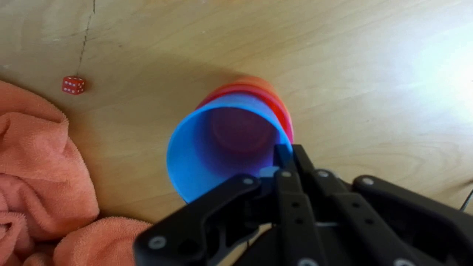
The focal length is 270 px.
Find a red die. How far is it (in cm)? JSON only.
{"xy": [72, 82], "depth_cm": 28.0}
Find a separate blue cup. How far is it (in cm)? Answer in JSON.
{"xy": [225, 137], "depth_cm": 24.9}
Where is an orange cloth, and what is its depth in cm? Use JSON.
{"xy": [48, 198], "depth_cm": 31.4}
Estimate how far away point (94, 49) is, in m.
0.28
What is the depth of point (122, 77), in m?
0.29
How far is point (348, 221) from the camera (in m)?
0.09
